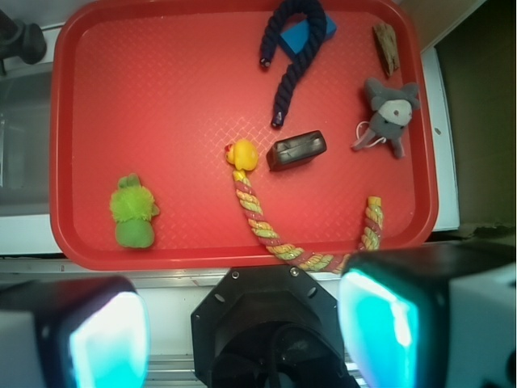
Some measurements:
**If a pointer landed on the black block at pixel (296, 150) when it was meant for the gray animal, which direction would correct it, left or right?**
Right.

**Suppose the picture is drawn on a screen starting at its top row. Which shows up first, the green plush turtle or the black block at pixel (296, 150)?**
The black block.

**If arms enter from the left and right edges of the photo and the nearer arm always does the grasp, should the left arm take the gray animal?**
No.

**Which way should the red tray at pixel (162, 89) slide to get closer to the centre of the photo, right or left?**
Right.

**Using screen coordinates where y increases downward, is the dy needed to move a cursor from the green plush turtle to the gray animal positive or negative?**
Negative.

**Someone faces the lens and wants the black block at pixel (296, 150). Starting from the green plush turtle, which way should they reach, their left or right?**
Left.

